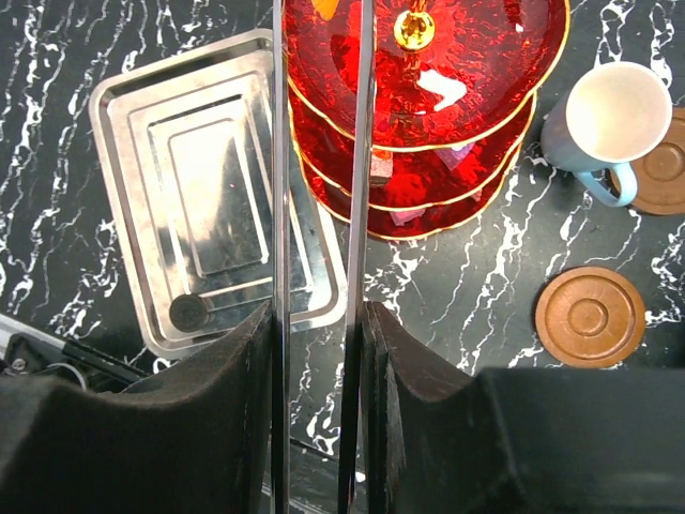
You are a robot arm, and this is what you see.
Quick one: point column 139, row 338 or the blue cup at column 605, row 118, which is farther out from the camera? Depth comparison of the blue cup at column 605, row 118 and point column 139, row 338: the farther is point column 139, row 338.
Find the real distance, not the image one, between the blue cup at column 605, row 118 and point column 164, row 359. As the crow flies, the blue cup at column 605, row 118 to point column 164, row 359 is 536 mm.
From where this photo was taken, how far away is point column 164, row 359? Relative to the camera, point column 164, row 359 sits at a depth of 505 mm.
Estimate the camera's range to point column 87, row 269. The camera is separated from point column 87, row 269 by 528 mm.
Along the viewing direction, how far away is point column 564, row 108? The range from the camera to point column 564, row 108 is 356 mm.
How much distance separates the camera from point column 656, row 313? In camera coordinates, point column 656, row 313 has a depth of 441 mm.
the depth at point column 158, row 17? Point column 158, row 17 appears at a camera distance of 505 mm.
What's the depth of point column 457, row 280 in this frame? Point column 457, row 280 sits 468 mm from the camera.
